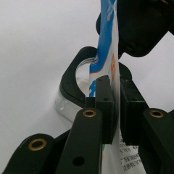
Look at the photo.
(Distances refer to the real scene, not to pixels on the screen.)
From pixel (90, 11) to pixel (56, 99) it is 22.4 centimetres.
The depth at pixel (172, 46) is 38.0 centimetres.
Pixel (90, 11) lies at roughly 34.8 centimetres from the camera.
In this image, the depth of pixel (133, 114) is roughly 7.9 centimetres.
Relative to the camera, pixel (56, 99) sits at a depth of 23.7 centimetres.
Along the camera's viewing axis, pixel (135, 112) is 7.9 centimetres out.
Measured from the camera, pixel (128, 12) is 16.6 centimetres away.
